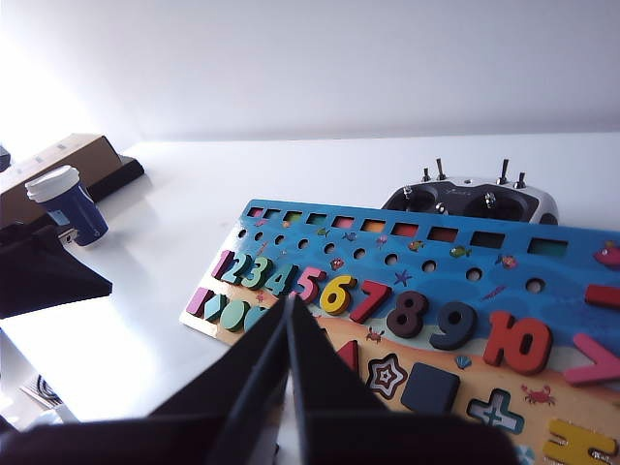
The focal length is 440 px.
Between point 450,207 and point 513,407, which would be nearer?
point 513,407

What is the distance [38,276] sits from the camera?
1.146 ft

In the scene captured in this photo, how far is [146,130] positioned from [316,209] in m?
0.878

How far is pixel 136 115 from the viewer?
3.877 ft

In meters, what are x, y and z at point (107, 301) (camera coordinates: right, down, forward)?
(-0.288, 0.098, 0.612)

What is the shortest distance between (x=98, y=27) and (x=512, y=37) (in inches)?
36.40

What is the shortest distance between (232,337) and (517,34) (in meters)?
0.494

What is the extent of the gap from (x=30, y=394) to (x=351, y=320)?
395 mm

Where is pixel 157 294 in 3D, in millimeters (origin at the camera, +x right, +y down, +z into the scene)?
(-209, 84, 582)

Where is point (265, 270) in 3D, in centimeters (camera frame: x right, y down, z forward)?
(-5.3, 4.3, 47.2)

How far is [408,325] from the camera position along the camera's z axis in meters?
0.342

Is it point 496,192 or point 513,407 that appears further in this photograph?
point 496,192

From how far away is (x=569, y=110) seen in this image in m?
0.575

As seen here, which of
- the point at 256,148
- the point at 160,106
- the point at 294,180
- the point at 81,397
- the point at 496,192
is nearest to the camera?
the point at 496,192

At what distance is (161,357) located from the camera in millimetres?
474

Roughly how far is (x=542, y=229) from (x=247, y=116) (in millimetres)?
727

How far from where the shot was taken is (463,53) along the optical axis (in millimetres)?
602

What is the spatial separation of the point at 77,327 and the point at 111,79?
782 mm

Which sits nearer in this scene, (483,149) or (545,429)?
(545,429)

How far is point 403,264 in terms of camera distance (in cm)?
38.5

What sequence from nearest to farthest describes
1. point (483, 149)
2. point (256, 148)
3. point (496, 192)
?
1. point (496, 192)
2. point (483, 149)
3. point (256, 148)

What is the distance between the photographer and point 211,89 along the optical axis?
0.950 m

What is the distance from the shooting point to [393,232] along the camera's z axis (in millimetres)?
416
